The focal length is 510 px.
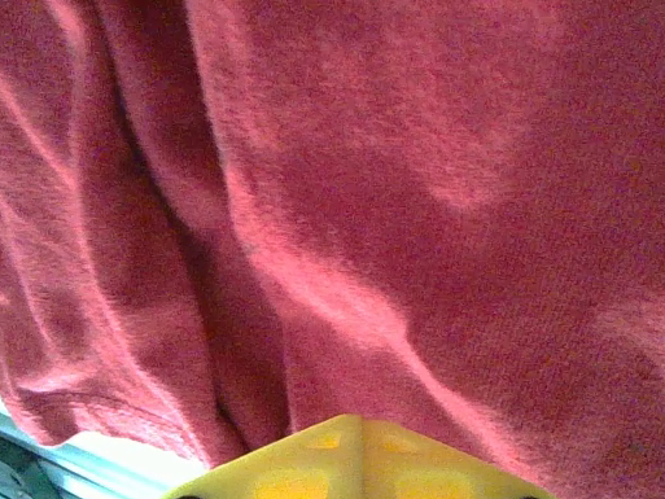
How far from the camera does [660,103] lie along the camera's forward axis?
6.3 cm

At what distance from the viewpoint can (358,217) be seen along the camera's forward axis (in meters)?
0.096

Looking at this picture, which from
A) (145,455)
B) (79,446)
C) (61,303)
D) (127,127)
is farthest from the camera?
(79,446)

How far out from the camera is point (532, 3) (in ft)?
0.212

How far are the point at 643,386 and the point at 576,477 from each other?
0.076ft

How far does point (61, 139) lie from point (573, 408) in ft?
0.400

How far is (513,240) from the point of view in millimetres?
85

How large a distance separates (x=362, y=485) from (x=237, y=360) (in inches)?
3.05

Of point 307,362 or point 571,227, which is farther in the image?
point 307,362

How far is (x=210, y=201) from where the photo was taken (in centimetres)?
11.5

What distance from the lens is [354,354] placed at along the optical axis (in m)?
0.118

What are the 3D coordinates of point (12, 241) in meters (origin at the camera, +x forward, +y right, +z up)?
(0.145, -0.089, 0.002)

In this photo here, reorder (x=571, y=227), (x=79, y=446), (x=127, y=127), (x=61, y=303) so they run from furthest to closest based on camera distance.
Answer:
1. (x=79, y=446)
2. (x=61, y=303)
3. (x=127, y=127)
4. (x=571, y=227)

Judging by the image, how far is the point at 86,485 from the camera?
275mm

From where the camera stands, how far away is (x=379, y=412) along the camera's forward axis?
12.4 centimetres

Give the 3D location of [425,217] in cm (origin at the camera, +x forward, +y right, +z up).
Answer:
(9.2, 1.7, 0.6)

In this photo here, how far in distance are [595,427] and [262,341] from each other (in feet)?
0.259

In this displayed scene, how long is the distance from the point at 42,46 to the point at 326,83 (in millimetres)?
70

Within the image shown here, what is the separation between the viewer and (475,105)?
7.6 centimetres

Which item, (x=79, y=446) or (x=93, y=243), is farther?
(x=79, y=446)

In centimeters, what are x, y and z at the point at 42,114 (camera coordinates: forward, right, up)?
(11.8, -6.6, 3.1)

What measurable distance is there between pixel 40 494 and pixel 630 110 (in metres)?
0.349

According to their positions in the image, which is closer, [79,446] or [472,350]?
[472,350]
